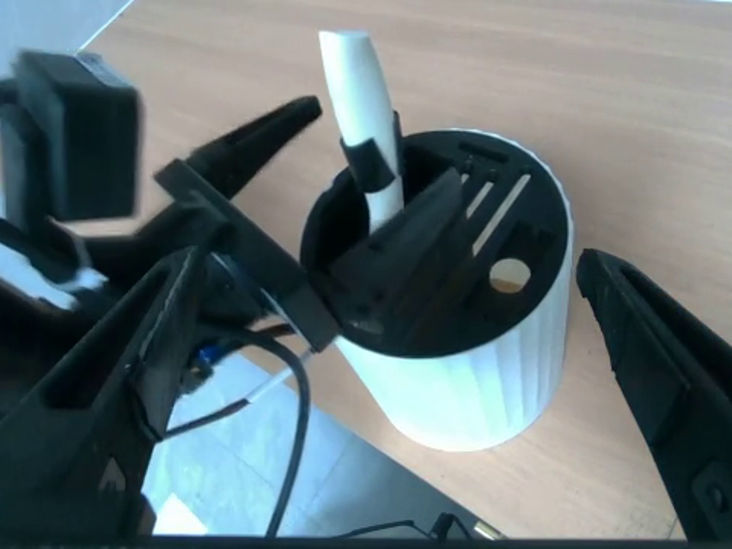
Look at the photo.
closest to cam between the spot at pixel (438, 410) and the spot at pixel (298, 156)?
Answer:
The spot at pixel (438, 410).
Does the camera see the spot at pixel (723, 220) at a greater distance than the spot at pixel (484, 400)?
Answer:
Yes.
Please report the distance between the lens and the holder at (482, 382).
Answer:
Approximately 28.5 centimeters.
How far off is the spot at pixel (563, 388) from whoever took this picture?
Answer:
Approximately 41.0 centimeters.
